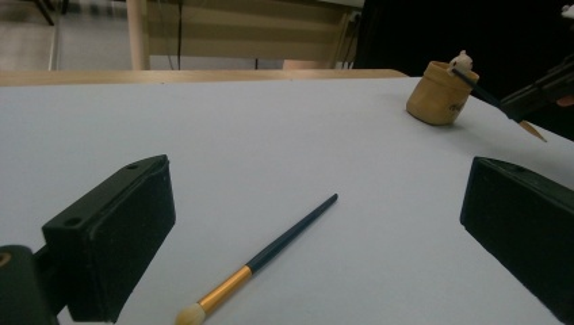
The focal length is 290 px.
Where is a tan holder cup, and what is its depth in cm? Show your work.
Pixel: (439, 96)
Edge pixels: (419, 83), (462, 108)
Size in pixels = sqrt((462 - 419)^2 + (108 - 83)^2) = 50 px
Real size: about 7.3 cm
Depth = focal length * real size / size in pixels = 290 * 7.3 / 50 = 42.3 cm
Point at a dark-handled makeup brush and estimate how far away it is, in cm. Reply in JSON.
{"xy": [194, 312], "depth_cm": 14.7}
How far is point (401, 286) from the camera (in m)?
0.20
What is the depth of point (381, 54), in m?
1.50
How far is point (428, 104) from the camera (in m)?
0.43
